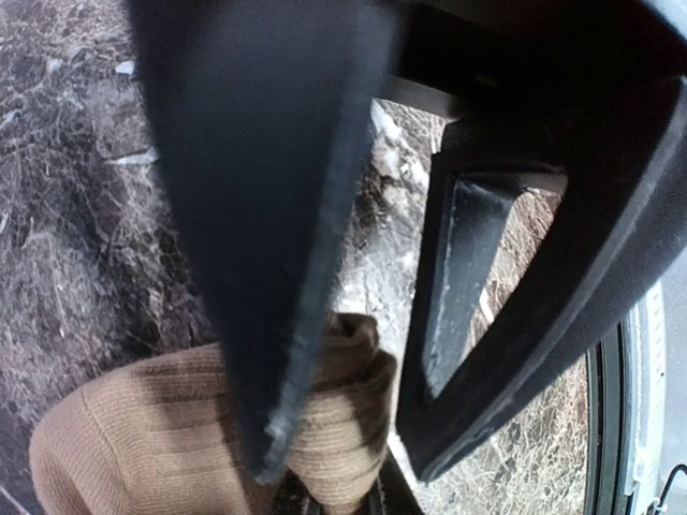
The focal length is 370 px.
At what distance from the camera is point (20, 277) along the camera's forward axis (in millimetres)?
72

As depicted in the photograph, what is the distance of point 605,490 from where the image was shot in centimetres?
16.0

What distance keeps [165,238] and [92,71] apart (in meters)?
0.06

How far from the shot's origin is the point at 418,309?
0.07 m

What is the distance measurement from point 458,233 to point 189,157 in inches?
2.38

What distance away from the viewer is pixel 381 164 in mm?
116

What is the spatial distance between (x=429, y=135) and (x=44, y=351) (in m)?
0.14

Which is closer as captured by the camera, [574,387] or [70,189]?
[70,189]

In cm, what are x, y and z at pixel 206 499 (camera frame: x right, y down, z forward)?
(-3.4, 6.3, 7.9)

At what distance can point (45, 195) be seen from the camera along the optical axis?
0.252 feet

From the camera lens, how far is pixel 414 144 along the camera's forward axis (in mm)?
122

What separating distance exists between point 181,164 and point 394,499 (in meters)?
0.07

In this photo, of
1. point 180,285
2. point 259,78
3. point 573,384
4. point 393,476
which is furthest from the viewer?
point 573,384

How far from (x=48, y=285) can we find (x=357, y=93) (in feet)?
0.31

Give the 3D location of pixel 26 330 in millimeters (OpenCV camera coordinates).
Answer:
(-80, 19, 71)

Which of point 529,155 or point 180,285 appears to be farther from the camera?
point 180,285

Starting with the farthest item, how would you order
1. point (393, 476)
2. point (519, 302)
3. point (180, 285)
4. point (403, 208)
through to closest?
point (403, 208)
point (180, 285)
point (393, 476)
point (519, 302)

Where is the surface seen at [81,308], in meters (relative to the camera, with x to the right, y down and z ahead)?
(-0.065, 0.013, 0.078)

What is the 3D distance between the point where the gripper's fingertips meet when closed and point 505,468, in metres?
0.08

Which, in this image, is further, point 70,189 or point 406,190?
point 406,190

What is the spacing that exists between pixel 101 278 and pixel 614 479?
297mm

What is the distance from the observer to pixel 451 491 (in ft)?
0.38

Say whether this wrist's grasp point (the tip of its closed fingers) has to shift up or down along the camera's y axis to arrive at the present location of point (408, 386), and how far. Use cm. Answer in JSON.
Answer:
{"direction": "up", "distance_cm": 2.8}

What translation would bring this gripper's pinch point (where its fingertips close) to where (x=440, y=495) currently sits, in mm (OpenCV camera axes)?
(36, 33, 20)

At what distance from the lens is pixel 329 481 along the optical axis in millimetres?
64

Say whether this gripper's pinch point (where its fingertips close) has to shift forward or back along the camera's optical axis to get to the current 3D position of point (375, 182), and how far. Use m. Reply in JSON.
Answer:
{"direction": "forward", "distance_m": 0.022}

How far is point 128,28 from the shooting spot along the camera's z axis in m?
0.09
